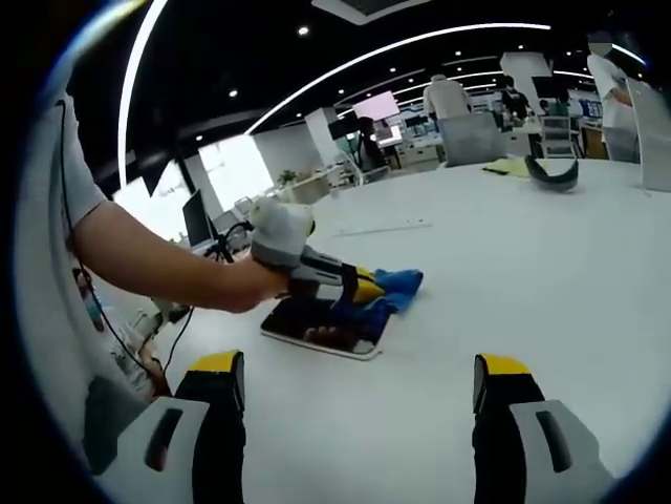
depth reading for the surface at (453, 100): 1.58 metres
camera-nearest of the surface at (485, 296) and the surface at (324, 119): the surface at (485, 296)
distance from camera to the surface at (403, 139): 2.65 metres
